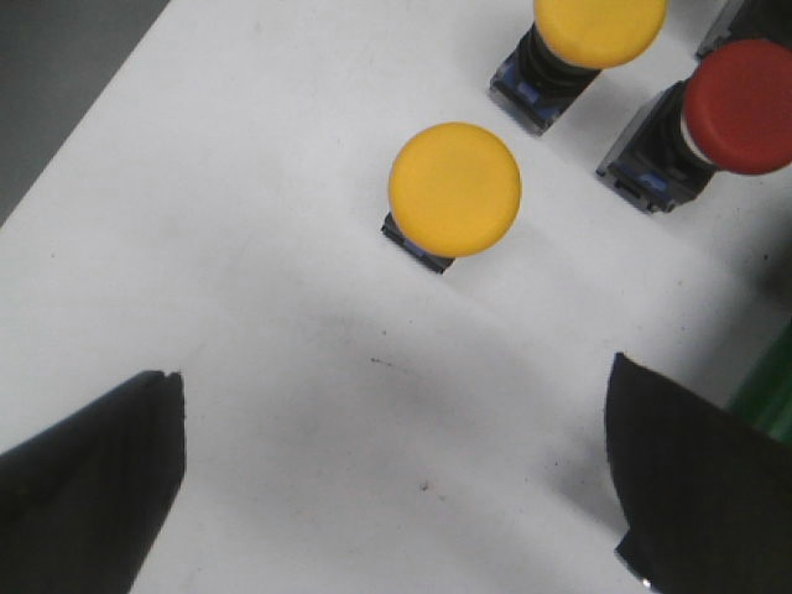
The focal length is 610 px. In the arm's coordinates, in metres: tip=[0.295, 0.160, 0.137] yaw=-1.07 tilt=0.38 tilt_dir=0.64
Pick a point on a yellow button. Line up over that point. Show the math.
Yellow button: at (454, 176)
Where the gripper would land: (403, 358)
Error right in the picture ≈ 0.013 m
Error up in the picture ≈ 0.062 m
Picture right, in the arm's axes = (cos(yaw), sin(yaw)) = (cos(-1.07), sin(-1.07)) = (0.480, -0.877)
Picture up, in the arm's axes = (-sin(yaw), cos(yaw)) = (0.877, 0.480)
Move = error right * picture right + error up * picture up = 0.013 * (0.480, -0.877) + 0.062 * (0.877, 0.480) = (0.061, 0.018) m
Target = tip + move = (0.295, 0.160) + (0.061, 0.018) = (0.356, 0.178) m
Distance to move = sqrt(0.061^2 + 0.018^2) = 0.064 m
Lined up before moving (within 0.02 m)? 0.064 >= 0.02, so no
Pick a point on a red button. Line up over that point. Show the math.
Red button: at (738, 95)
Where the gripper would land: (403, 358)
Error right in the picture ≈ 0.093 m
Error up in the picture ≈ 0.088 m
Picture right, in the arm's axes = (cos(yaw), sin(yaw)) = (cos(-1.07), sin(-1.07)) = (0.480, -0.877)
Picture up, in the arm's axes = (-sin(yaw), cos(yaw)) = (0.877, 0.480)
Move = error right * picture right + error up * picture up = 0.093 * (0.480, -0.877) + 0.088 * (0.877, 0.480) = (0.122, -0.039) m
Target = tip + move = (0.295, 0.160) + (0.122, -0.039) = (0.417, 0.121) m
Distance to move = sqrt(0.122^2 + (-0.039)^2) = 0.128 m
Lined up before moving (within 0.02 m)? 0.128 >= 0.02, so no
